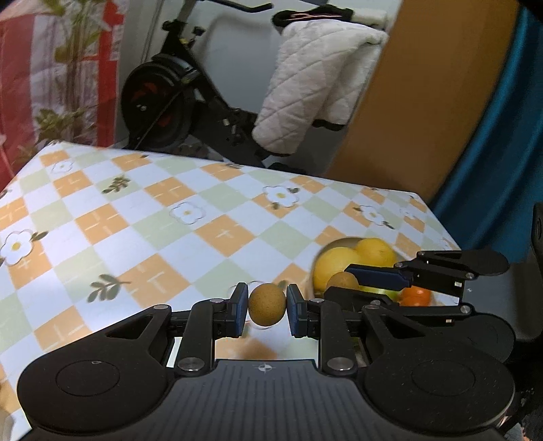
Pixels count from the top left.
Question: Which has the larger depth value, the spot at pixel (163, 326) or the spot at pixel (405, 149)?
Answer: It would be the spot at pixel (405, 149).

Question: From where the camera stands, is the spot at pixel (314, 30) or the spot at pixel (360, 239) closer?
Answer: Looks like the spot at pixel (360, 239).

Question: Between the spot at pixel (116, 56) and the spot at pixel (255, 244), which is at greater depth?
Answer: The spot at pixel (116, 56), I'd say.

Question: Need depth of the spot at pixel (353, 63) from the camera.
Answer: Roughly 24.8 inches.

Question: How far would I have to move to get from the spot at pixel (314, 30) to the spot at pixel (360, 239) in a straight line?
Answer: Just about 27.3 inches.

